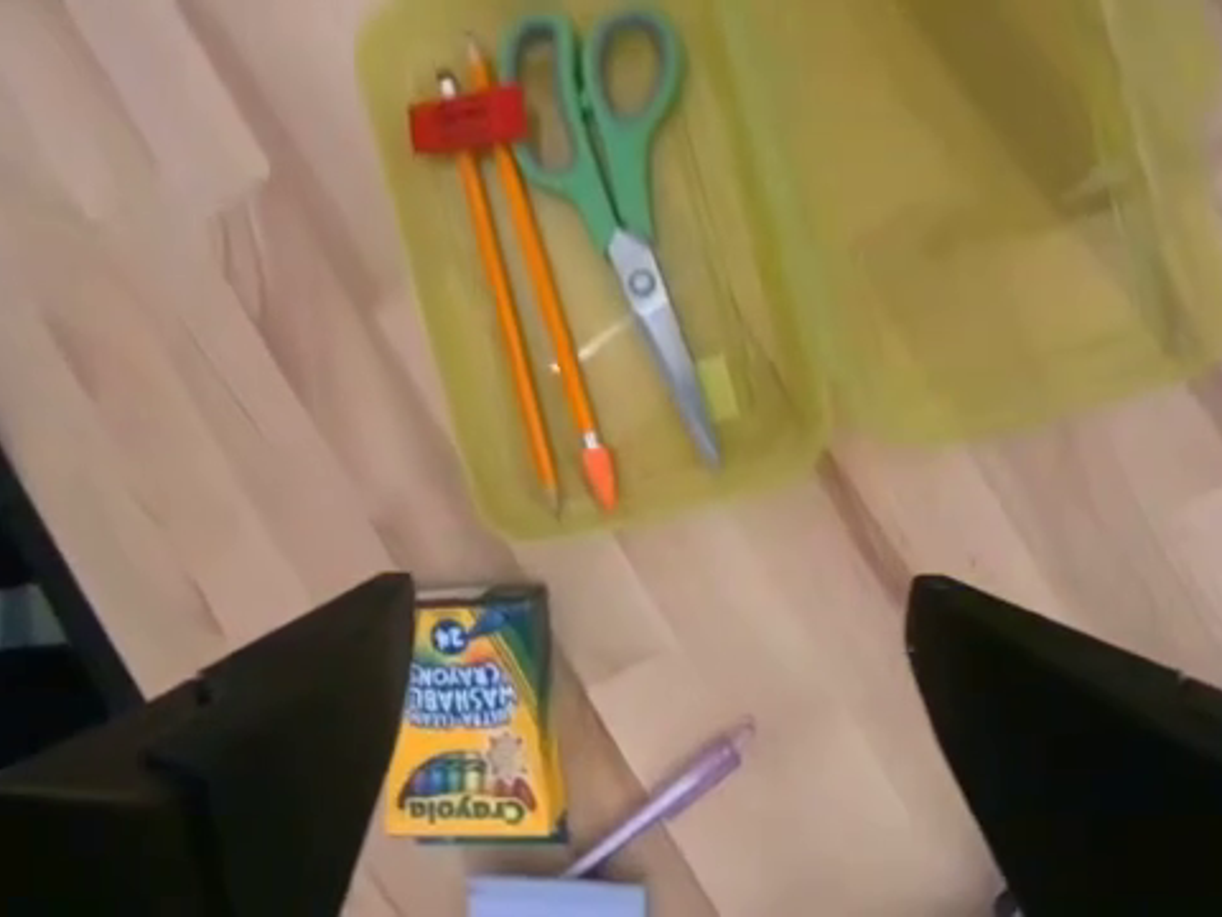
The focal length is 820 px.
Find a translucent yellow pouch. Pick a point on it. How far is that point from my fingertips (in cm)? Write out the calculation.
Where the fingertips would meet: at (670, 604), depth ~ 10.9 cm
Translucent yellow pouch: at (803, 255), depth ~ 31.9 cm
Ahead = object depth - fingertip depth = 31.9 - 10.9 = 21.0 cm
Right of the fingertips ~ 7.2 cm
Down from the fingertips ~ -10.0 cm
Distance = sqrt(ahead**2 + right**2 + down**2) = sqrt(21.0**2 + 7.2**2 + (-10.0)**2) = 24.3 cm
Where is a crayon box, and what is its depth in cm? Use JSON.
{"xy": [472, 747], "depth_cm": 34.6}
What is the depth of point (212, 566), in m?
0.391
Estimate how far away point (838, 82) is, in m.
0.319
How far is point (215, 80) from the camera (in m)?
0.373
